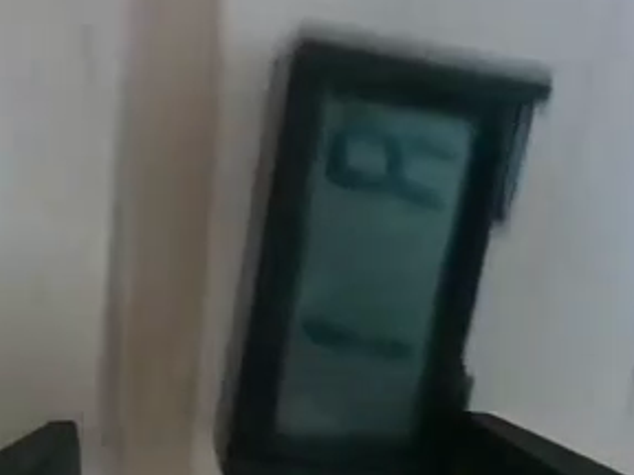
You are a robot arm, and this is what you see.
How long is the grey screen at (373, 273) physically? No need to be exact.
2 inches, roughly.
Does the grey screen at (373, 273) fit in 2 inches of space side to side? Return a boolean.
true
